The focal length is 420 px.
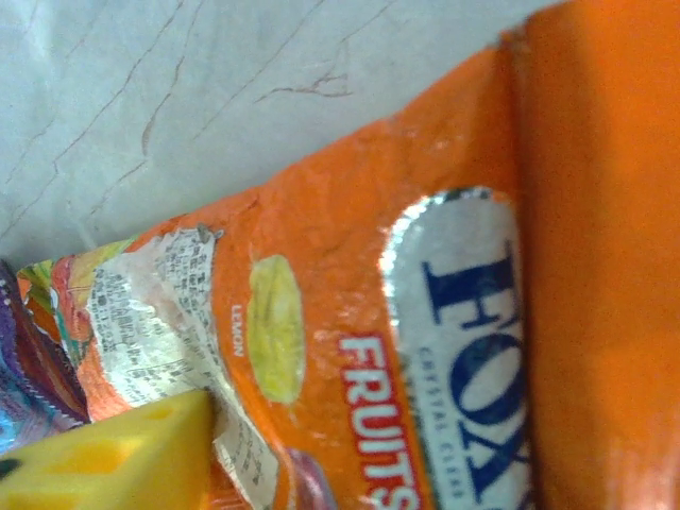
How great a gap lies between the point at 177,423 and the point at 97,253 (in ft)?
0.20

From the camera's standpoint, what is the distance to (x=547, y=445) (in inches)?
2.03

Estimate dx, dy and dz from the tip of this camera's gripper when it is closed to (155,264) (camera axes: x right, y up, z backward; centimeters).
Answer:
(-4.2, 3.3, -0.1)

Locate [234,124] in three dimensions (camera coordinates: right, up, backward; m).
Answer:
(-0.023, 0.030, -0.096)

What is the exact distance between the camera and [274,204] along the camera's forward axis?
0.209ft

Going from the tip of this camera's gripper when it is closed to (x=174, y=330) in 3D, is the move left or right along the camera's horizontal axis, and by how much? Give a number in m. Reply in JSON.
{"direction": "left", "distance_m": 0.036}

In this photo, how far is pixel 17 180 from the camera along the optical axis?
0.424 feet

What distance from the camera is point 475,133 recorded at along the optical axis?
0.05 meters

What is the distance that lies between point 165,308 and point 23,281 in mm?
81

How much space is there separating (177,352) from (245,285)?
34 mm

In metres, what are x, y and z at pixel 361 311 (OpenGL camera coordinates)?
(0.003, -0.007, -0.050)

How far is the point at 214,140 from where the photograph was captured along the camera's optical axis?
100 mm

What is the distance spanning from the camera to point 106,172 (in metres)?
0.12

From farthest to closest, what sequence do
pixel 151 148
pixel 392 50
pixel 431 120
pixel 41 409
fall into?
pixel 41 409 > pixel 151 148 > pixel 392 50 > pixel 431 120

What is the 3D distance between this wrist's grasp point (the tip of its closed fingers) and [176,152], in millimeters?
75

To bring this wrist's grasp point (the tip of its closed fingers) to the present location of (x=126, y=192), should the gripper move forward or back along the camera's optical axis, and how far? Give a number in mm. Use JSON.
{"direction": "forward", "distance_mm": 24}

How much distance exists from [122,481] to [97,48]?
9.6 centimetres

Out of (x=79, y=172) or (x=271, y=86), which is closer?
(x=271, y=86)

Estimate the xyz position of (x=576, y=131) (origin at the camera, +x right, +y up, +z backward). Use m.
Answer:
(0.027, 0.014, -0.047)

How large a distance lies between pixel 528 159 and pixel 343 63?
48 mm

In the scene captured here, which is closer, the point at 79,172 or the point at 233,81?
the point at 233,81

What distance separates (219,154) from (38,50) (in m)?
0.06

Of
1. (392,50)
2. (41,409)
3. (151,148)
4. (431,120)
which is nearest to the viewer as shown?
(431,120)

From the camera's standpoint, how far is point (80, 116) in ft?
0.36

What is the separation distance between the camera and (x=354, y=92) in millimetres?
84

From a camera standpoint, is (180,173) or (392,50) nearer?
(392,50)

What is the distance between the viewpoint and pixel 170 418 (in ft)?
0.25
